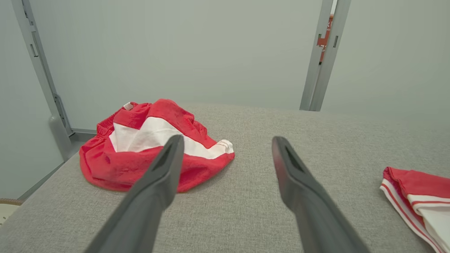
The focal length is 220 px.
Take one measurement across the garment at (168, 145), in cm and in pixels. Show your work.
Real size ≈ 23.4 cm
Opposite edges: (84, 144), (232, 146)
Apparent size = √((232 − 84)² + (146 − 144)²) = 148 px
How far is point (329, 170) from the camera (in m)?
0.300
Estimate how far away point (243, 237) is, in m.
0.219
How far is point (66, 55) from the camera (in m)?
0.788
